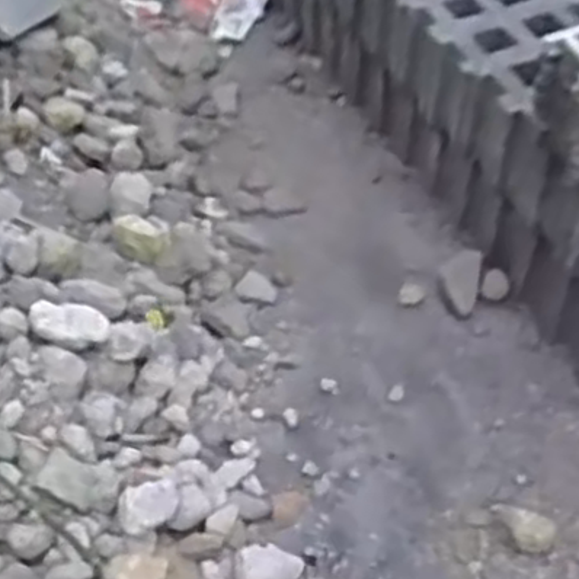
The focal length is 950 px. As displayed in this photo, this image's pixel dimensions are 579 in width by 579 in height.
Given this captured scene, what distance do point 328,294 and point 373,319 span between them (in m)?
0.124

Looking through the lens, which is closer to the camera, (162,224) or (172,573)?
(172,573)

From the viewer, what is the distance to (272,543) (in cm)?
161.8

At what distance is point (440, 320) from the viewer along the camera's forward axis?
2.079 metres

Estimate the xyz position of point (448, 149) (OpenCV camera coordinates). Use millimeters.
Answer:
(356, -308, 2218)

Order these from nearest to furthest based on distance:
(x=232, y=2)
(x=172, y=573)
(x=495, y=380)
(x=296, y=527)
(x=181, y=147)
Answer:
(x=172, y=573) → (x=296, y=527) → (x=495, y=380) → (x=181, y=147) → (x=232, y=2)

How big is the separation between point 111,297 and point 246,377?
0.314 meters

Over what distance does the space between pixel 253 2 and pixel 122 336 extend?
1.424 m

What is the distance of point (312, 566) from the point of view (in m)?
1.618

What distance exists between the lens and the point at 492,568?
1.630 m

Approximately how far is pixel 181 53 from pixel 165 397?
4.239 ft

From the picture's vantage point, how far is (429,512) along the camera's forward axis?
1.721m

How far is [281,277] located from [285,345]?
20.2 centimetres

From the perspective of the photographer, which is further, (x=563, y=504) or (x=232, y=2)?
(x=232, y=2)

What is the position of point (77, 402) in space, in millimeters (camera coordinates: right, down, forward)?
(-380, 202, 1679)

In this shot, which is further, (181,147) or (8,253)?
(181,147)

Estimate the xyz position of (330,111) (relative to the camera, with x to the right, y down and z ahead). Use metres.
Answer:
(0.106, -0.457, 2.575)

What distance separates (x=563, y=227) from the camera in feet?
6.033

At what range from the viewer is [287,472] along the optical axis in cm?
176.2

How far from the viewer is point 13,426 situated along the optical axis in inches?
63.15

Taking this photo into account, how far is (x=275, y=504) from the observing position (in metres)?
1.696

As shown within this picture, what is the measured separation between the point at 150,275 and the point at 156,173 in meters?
0.340

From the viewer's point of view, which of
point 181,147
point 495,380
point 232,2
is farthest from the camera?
point 232,2
